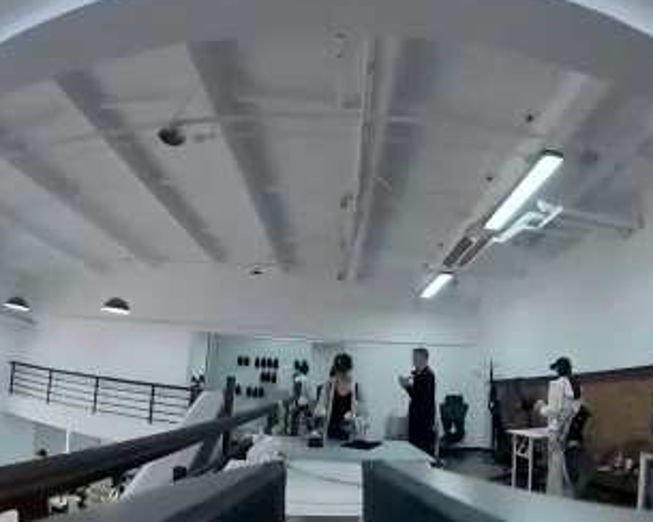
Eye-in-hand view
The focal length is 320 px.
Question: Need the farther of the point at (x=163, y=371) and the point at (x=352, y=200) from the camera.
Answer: point at (x=163, y=371)

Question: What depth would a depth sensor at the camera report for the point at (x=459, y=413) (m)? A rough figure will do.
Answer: 5.2

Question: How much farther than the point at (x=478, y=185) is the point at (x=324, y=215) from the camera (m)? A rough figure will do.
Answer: 1.2

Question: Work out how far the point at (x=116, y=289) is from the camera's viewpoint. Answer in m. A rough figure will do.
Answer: 6.2

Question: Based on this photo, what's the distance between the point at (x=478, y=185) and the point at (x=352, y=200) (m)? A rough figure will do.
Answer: 1.5

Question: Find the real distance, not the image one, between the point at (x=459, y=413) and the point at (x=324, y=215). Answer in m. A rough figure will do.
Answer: 4.3

